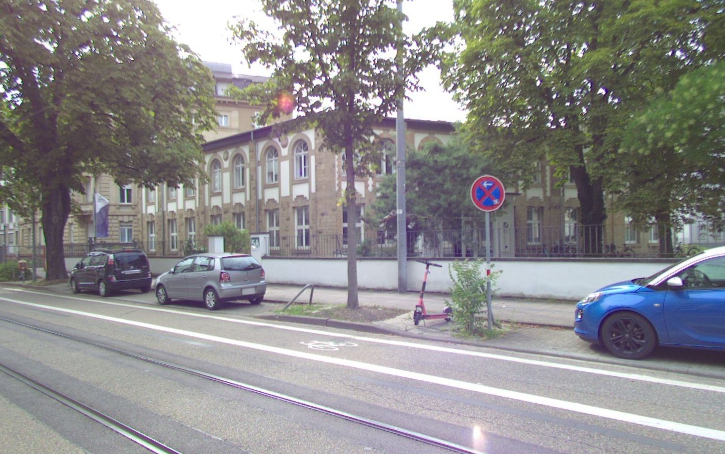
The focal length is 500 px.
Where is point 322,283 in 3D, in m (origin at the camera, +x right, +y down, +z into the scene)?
(-1.38, 1.87, 16.78)

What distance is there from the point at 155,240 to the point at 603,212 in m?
29.6

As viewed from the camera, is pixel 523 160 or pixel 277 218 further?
pixel 277 218

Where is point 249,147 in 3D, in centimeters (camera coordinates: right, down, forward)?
(-668, -455, 2909)

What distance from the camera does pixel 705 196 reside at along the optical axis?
1884 cm

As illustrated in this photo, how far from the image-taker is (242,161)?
98.0 feet

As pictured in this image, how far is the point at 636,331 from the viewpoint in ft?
21.7

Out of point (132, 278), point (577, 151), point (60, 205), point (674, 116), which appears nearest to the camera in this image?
point (674, 116)

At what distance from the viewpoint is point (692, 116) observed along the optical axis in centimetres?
1493

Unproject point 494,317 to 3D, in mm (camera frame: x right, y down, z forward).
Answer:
(2583, 1724, 9850)

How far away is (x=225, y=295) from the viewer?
12.4 metres

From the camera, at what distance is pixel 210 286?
41.5 feet

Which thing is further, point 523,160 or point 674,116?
point 523,160

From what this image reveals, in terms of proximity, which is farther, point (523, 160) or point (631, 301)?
point (523, 160)

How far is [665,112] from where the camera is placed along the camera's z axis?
15.5 metres

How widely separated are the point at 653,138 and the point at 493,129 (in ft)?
21.3

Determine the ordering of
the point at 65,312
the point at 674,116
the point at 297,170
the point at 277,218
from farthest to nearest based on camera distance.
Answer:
the point at 277,218, the point at 297,170, the point at 674,116, the point at 65,312

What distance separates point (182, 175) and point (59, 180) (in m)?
5.56

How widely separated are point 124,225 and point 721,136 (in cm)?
4540

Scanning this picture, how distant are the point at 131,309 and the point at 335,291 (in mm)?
5924

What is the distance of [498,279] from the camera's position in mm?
12816

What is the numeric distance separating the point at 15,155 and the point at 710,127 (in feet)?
90.3

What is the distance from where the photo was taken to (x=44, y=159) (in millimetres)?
21536
